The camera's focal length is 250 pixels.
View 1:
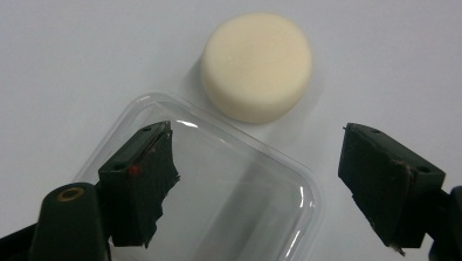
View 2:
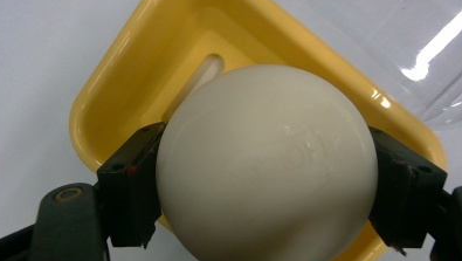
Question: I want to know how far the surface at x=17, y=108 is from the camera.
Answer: Roughly 14.1 cm.

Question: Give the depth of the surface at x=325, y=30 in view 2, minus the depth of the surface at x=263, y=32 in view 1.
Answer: -2.7 cm.

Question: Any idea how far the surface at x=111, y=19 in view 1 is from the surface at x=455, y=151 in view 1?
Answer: Roughly 26.7 cm.

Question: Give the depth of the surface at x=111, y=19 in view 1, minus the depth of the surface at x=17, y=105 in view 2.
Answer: 6.2 cm.

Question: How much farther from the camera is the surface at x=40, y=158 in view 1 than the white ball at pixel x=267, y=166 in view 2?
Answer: 10.4 cm.

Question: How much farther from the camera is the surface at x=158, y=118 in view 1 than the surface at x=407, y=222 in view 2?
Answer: 10.7 cm.

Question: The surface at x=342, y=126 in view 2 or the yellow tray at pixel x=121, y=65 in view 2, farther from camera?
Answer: The yellow tray at pixel x=121, y=65 in view 2.

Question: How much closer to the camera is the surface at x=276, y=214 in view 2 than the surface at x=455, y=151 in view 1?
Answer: 9.5 cm.

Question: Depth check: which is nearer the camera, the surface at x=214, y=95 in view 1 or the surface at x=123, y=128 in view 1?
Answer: The surface at x=214, y=95 in view 1.

